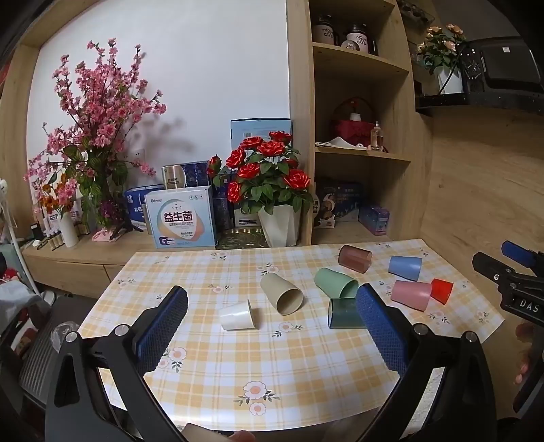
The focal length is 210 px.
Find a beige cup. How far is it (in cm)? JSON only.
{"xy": [288, 301], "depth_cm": 48.4}
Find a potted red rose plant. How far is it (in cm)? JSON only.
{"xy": [269, 186], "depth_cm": 59.6}
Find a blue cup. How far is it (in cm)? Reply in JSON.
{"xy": [407, 267], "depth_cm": 52.4}
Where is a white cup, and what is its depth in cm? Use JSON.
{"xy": [237, 317], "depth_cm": 39.0}
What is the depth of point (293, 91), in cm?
78.4
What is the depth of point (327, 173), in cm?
101.5
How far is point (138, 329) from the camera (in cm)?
6.7
